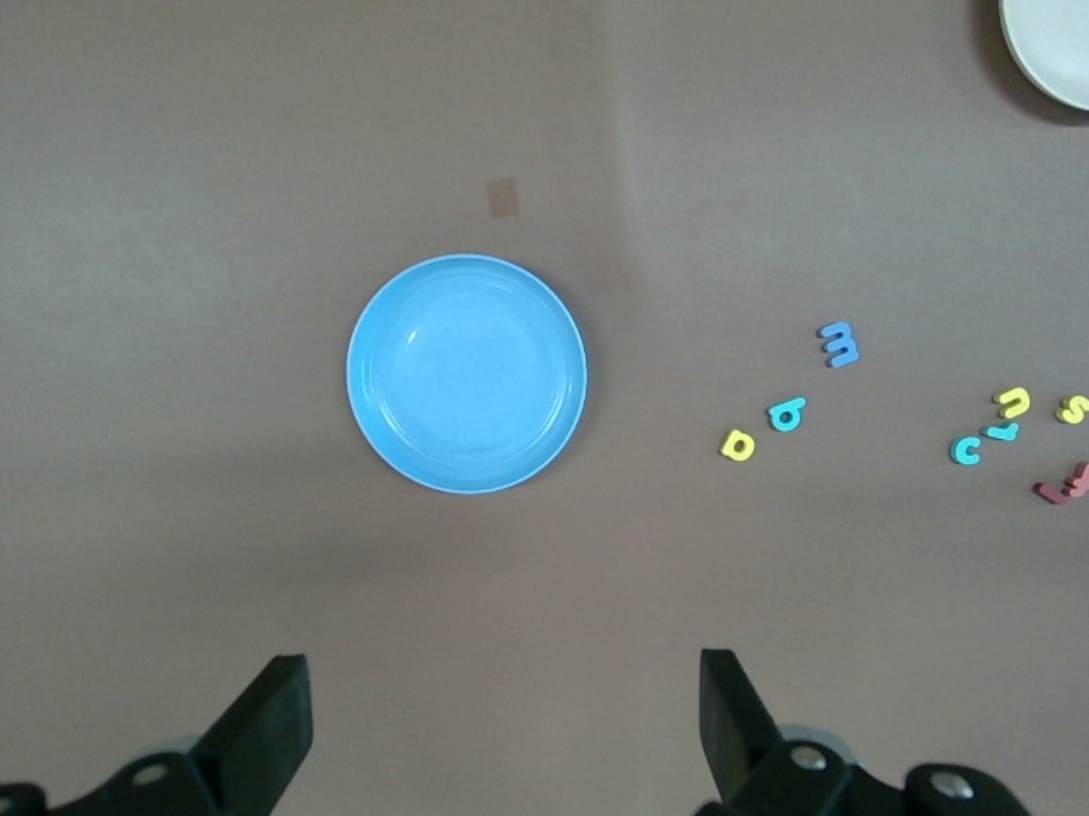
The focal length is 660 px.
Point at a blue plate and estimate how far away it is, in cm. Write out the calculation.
Pixel: (468, 376)
Edge pixels: (346, 374), (587, 374)
Apparent size = 587 − 346 = 241 px
Physical size ≈ 19.9 cm
Distance from the camera = focal length × physical size / apparent size = 660 × 19.9 / 241 = 54.5 cm
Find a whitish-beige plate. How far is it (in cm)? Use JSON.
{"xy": [1047, 41], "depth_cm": 52.1}
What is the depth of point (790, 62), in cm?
53.1
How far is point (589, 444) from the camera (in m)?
0.58
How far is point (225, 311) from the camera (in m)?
0.56
